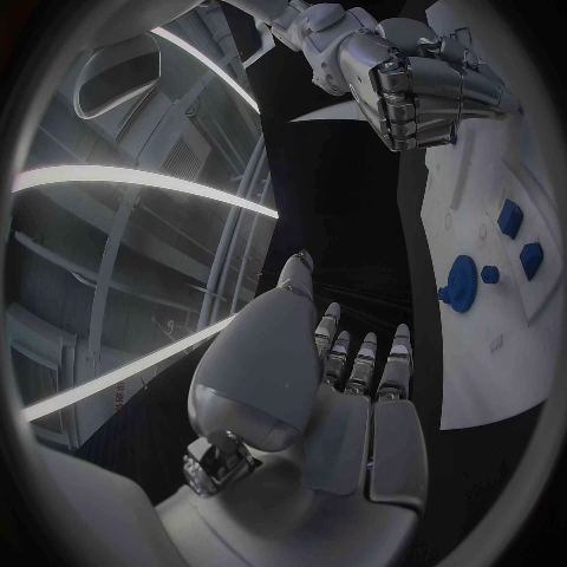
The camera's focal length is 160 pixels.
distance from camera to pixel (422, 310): 23 cm.
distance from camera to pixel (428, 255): 22 cm.
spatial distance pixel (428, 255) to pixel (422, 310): 8 cm.
